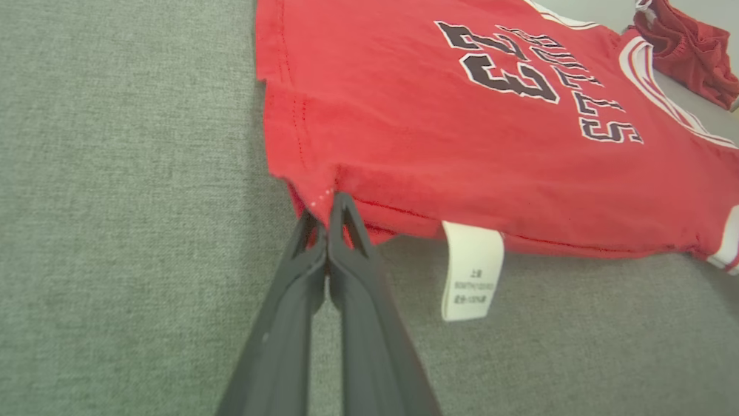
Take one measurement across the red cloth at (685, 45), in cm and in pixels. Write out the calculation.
True size ~ 6.9 cm
Opposite edges: (668, 75), (700, 22)
Size in the image = sqrt((700 - 668)**2 + (75 - 22)**2) = 62 px
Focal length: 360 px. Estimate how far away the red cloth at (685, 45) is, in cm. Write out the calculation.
Distance from the camera = focal length * true size / size in the image = 360 * 6.9 / 62 = 40.1 cm
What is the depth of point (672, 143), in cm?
30.5
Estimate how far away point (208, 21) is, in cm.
21.1
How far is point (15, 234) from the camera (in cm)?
12.1
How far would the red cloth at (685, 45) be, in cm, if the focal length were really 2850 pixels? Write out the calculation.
Distance from the camera = focal length * true size / size in the image = 2850 * 6.9 / 62 = 317.2 cm
